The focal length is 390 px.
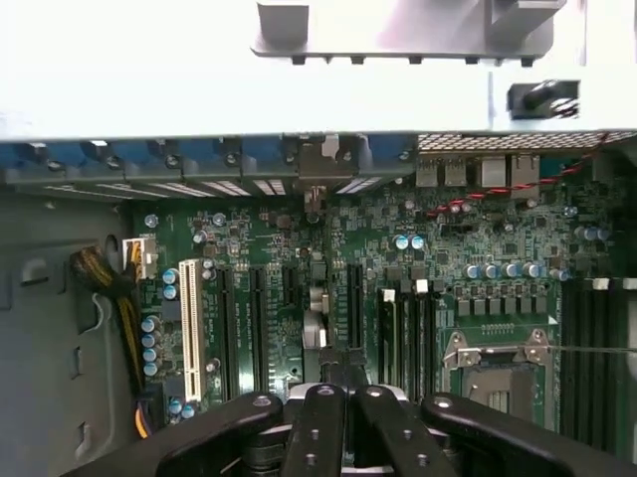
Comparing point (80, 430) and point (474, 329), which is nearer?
point (80, 430)

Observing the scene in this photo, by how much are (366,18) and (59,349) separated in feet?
0.85

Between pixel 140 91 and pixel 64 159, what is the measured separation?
2.06 inches

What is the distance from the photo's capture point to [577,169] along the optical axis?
0.824 feet

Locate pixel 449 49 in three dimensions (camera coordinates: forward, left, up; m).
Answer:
(0.261, -0.089, 0.131)

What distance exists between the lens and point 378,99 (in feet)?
0.32

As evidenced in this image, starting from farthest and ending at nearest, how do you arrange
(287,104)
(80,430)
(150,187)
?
(80,430) → (150,187) → (287,104)

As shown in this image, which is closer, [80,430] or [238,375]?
[80,430]

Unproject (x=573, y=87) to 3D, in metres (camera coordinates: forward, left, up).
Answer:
(0.102, -0.068, 0.041)

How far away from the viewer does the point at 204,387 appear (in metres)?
0.24

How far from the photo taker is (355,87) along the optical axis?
98 millimetres

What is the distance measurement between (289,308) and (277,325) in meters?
0.01

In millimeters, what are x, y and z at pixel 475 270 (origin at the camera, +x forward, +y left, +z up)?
(250, -101, -18)

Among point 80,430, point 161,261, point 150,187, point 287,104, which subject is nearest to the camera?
point 287,104

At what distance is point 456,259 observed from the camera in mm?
255

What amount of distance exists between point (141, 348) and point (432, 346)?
18.5cm

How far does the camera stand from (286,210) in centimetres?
24.8

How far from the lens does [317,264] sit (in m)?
0.25

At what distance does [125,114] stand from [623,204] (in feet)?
0.99

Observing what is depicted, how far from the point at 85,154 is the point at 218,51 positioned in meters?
0.16

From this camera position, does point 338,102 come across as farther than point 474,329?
No

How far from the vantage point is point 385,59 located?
0.26 meters

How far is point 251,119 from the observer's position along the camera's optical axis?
96mm
